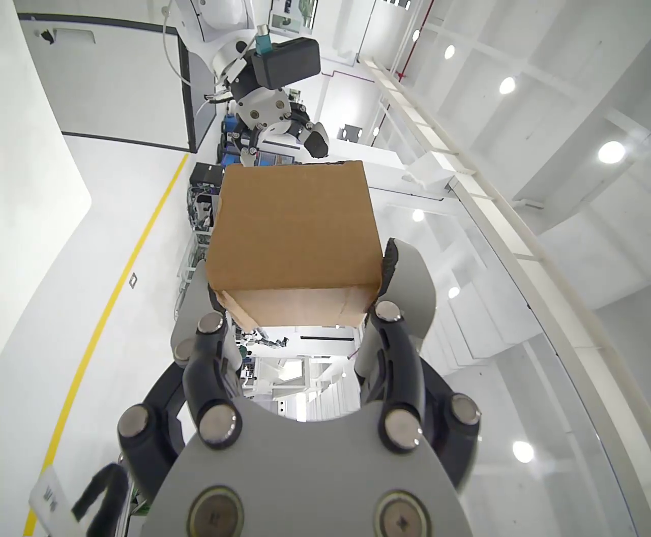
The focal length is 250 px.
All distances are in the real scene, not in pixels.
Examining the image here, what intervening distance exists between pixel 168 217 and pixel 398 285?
11.392 feet

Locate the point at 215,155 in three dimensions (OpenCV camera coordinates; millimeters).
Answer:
(-1932, -2079, 4786)

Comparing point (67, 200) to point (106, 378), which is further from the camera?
point (106, 378)

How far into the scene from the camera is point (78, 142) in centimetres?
146.0

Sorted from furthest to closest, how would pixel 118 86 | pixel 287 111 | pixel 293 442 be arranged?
1. pixel 118 86
2. pixel 287 111
3. pixel 293 442

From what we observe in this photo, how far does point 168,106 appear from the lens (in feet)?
2.606

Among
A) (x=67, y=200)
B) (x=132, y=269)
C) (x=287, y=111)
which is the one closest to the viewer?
(x=287, y=111)

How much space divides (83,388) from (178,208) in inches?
91.11

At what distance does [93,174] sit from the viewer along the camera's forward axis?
1624mm

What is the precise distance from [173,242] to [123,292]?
48.35 inches

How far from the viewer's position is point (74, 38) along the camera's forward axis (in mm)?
618

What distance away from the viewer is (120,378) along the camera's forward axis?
7.227 ft

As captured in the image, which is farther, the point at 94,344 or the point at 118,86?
the point at 94,344

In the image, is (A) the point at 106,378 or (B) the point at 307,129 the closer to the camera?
(B) the point at 307,129

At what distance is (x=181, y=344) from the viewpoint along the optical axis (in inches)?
3.32

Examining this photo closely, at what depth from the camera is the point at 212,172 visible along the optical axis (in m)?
3.764

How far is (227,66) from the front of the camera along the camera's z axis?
1.020 ft

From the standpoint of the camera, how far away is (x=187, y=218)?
375.2 cm

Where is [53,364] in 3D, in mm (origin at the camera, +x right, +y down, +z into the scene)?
(-1564, 619, 1394)

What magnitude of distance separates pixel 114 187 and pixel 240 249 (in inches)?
94.75

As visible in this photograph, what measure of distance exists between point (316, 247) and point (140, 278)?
9.581 feet

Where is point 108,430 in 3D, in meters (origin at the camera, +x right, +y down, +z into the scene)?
(-1.781, 1.472, 2.035)

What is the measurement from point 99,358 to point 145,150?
6.142 feet
